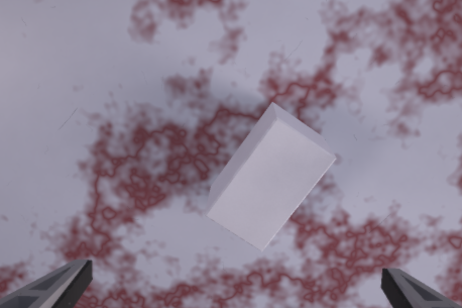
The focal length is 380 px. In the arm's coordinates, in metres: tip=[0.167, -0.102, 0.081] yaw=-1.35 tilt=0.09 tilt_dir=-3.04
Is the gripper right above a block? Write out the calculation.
Block: at (268, 177)
Spot straight below the gripper: (241, 190)
Error right in the picture ≈ 0.013 m
Error up in the picture ≈ 0.007 m
Picture right, in the arm's axes = (cos(yaw), sin(yaw)) = (cos(-1.35), sin(-1.35)) = (0.219, -0.976)
Picture up, in the arm's axes = (-sin(yaw), cos(yaw)) = (0.976, 0.219)
Move = error right · picture right + error up · picture up = 0.013 · (0.219, -0.976) + 0.007 · (0.976, 0.219) = (0.010, -0.011) m
New position = tip + move = (0.167, -0.102) + (0.010, -0.011) = (0.177, -0.113) m
Length of the move = √(0.010² + (-0.011)²) = 0.015 m
Lined up (within 0.02 m)? 0.015 < 0.02, so yes
